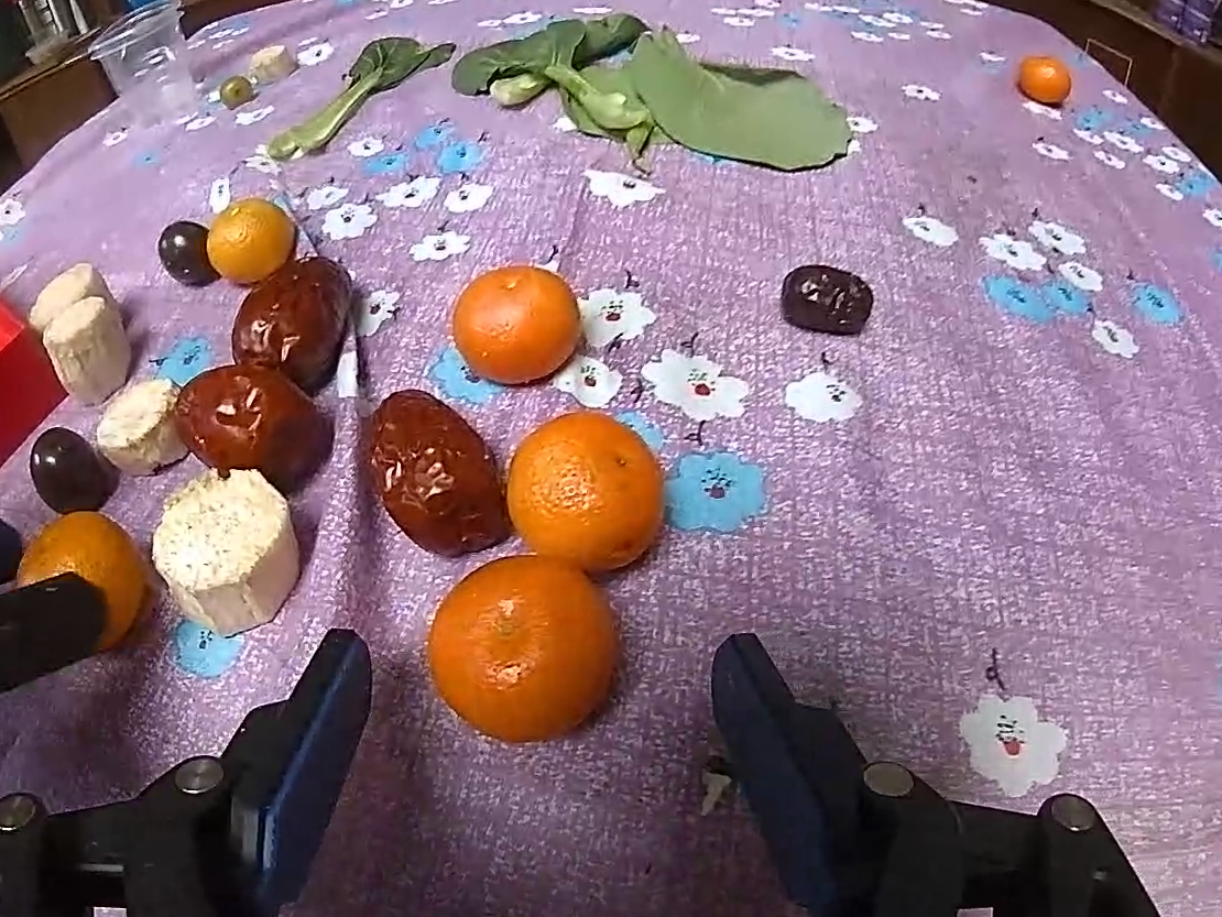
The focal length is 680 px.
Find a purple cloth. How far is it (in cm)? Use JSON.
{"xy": [1083, 523], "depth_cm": 13.3}
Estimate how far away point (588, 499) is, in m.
0.13
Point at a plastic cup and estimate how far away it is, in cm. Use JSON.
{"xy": [141, 56], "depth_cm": 35.7}
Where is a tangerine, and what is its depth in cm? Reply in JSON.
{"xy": [581, 488], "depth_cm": 12.9}
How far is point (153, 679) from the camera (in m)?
0.14
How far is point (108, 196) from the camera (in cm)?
32.3
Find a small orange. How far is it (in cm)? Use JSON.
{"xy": [521, 642], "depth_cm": 11.1}
